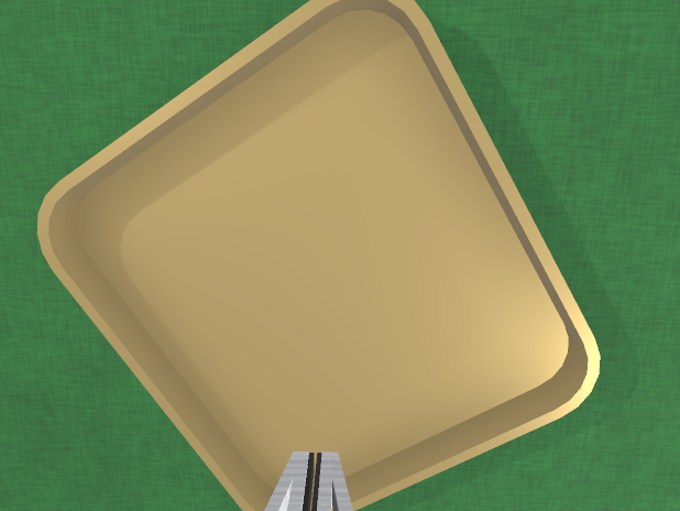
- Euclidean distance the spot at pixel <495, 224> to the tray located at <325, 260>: 11.6 centimetres.
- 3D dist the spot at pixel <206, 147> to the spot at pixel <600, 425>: 34.6 centimetres.
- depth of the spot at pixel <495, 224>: 29.4 centimetres.
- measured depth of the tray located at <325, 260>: 30.8 centimetres.
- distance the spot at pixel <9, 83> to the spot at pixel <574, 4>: 35.7 centimetres.
